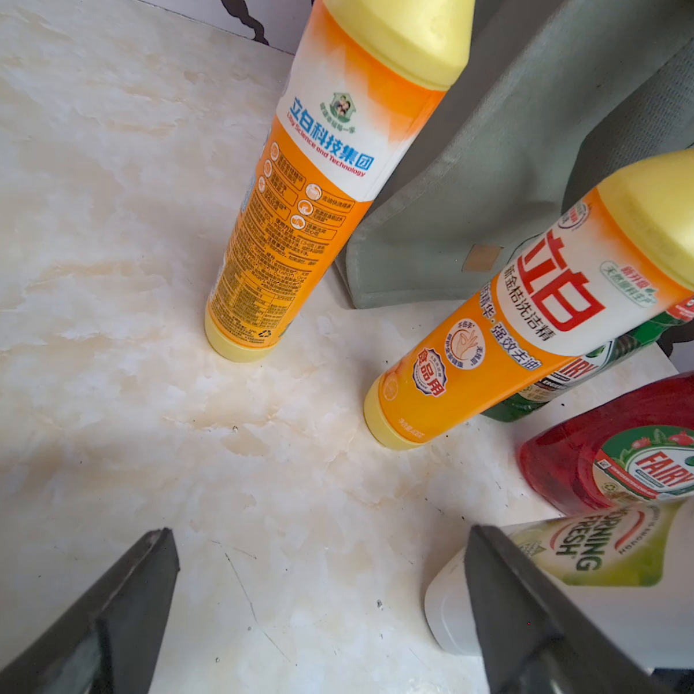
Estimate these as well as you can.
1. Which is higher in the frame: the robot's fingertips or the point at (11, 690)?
In the frame, the robot's fingertips appear higher than the point at (11, 690).
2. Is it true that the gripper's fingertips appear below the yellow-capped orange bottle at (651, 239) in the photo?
Yes.
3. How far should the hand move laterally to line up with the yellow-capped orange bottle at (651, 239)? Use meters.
I'd say 0.116 m to the right.
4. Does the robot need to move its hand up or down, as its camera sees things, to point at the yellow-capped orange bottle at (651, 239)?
Go up to aim at the yellow-capped orange bottle at (651, 239).
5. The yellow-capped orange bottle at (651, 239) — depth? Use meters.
Maybe 0.136 m.
